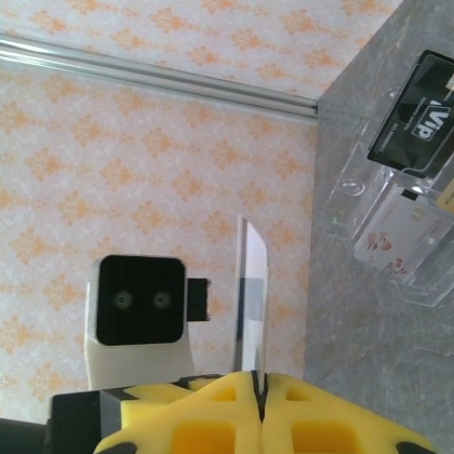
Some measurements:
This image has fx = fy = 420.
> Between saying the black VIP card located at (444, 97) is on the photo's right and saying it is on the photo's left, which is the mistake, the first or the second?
The second
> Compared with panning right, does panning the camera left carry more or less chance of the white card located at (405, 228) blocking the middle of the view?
Less
